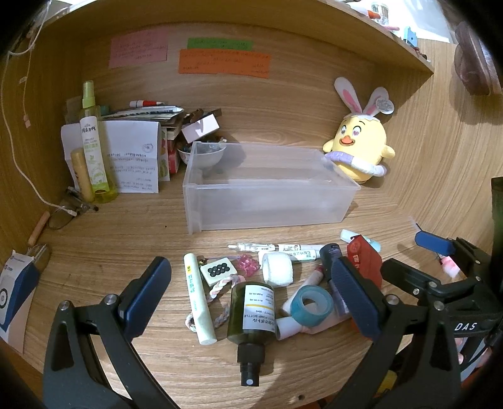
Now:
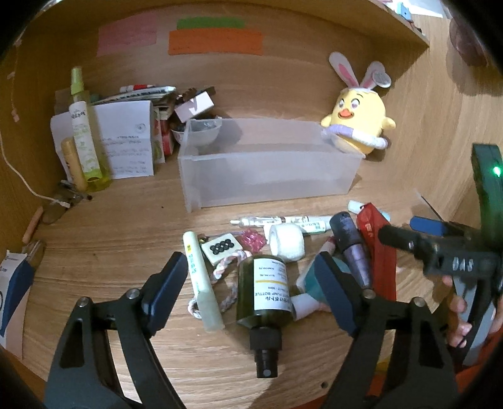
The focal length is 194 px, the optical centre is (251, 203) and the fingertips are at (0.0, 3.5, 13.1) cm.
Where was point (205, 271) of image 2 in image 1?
[202, 290]
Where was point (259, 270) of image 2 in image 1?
[249, 295]
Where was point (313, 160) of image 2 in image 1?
[310, 190]
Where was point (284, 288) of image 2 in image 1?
[270, 312]
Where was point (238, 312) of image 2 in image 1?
[229, 329]
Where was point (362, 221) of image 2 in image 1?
[351, 251]
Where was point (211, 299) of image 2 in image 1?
[206, 315]
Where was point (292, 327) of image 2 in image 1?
[275, 345]
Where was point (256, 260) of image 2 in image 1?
[247, 286]
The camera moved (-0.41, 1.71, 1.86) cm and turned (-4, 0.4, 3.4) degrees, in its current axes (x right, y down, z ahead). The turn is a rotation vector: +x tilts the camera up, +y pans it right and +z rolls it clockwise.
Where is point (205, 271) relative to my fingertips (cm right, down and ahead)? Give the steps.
Match in image 1: (202, 290)
Lens distortion: small
With the camera's turn undone = (202, 290) rotated by (4, -0.4, -3.4) degrees = (207, 277)
Shift in y = 277 - 271 = 6 px, too small to triangulate
Depth: about 15.7 cm
Right of the camera: about -4.0 cm
Down from the camera: about 5.8 cm
Offset = (right, down, depth) - fingertips = (-4.0, 5.8, 15.7) - (0.0, 3.5, 13.1) = (-4.0, 2.3, 2.6) cm
Would the fingertips close on that exact spot? no
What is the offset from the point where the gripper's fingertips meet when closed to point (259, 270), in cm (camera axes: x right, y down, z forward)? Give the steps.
Match in image 1: (249, 295)
Lens distortion: small
With the camera's turn undone = (249, 295) rotated by (4, -0.4, -3.4) degrees = (253, 279)
Shift in y = 279 - 270 = 9 px, too small to triangulate
Depth: about 13.7 cm
Right of the camera: about 0.6 cm
Down from the camera: about 4.9 cm
Offset = (right, down, depth) - fingertips = (0.6, 4.9, 13.7) - (0.0, 3.5, 13.1) = (0.6, 1.4, 0.6) cm
Would the fingertips close on that exact spot? maybe
